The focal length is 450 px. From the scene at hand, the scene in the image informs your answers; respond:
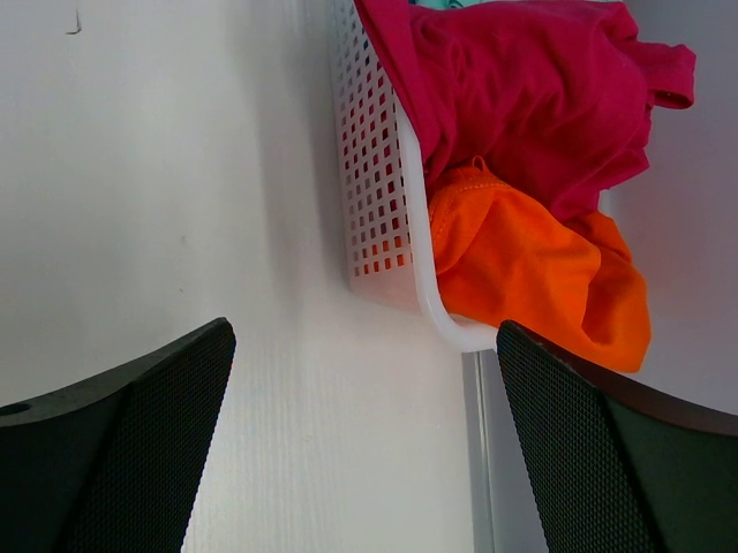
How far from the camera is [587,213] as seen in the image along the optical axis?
348 mm

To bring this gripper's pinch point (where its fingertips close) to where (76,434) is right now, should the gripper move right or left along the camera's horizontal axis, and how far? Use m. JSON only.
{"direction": "left", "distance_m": 0.044}

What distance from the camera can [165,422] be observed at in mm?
102

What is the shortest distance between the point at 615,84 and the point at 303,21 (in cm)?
21.6

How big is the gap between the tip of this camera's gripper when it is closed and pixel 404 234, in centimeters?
10.7

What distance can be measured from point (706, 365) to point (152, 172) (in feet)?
1.361

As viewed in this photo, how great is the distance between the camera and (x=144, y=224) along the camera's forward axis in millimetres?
239

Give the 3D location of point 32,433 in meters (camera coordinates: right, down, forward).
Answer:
(-0.047, 0.022, 0.063)

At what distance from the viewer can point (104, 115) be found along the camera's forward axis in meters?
0.233

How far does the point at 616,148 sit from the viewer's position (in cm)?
26.6

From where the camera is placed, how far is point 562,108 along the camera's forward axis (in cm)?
25.3

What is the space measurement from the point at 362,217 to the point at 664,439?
0.775 ft

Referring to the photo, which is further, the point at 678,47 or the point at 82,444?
the point at 678,47

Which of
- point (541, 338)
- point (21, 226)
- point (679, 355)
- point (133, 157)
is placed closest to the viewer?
point (541, 338)

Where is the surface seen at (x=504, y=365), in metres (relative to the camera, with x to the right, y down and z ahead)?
(0.042, 0.028, 0.143)

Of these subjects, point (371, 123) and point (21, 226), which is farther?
point (371, 123)

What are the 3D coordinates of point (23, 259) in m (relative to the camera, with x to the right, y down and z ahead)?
(-0.158, -0.007, 0.204)

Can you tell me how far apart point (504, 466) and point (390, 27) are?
379mm

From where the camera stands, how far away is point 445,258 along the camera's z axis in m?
0.247

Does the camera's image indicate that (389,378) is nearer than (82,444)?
No

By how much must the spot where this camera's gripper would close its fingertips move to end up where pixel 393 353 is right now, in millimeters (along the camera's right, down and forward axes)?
(20, 41, 195)

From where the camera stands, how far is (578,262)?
277 mm

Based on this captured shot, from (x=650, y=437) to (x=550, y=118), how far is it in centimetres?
23.3

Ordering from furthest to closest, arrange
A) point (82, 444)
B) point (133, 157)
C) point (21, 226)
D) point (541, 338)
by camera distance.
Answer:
point (133, 157)
point (21, 226)
point (541, 338)
point (82, 444)

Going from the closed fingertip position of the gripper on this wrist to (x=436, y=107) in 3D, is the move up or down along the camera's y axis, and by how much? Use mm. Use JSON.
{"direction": "up", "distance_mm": 104}

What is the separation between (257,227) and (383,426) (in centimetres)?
16.8

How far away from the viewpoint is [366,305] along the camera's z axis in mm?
332
